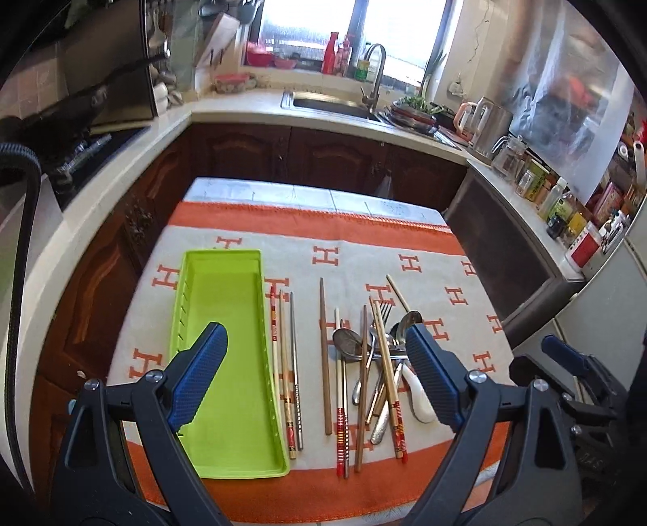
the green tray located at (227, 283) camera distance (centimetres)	36.1
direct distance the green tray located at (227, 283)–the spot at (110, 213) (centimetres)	29.0
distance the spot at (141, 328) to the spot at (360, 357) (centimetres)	31.4
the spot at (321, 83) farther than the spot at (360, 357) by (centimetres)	78.3
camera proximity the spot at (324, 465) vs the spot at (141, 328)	spot at (324, 465)
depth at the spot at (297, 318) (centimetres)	34.9
